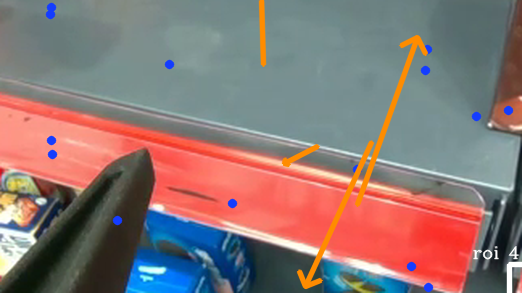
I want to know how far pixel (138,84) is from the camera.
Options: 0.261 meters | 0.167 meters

0.261 meters

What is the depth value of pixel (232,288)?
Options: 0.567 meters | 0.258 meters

0.567 meters

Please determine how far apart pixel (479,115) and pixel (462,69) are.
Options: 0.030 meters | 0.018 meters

0.030 meters

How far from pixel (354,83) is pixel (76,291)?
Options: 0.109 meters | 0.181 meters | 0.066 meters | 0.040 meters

0.181 meters

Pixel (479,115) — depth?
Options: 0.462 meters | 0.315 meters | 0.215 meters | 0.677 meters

0.215 meters

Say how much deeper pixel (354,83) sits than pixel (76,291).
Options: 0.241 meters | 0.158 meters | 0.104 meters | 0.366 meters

0.158 meters

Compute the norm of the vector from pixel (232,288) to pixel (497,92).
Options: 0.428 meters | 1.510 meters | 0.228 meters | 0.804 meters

0.428 meters

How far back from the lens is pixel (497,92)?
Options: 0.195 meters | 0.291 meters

0.195 meters

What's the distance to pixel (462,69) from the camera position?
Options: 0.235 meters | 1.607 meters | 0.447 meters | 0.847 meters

0.235 meters

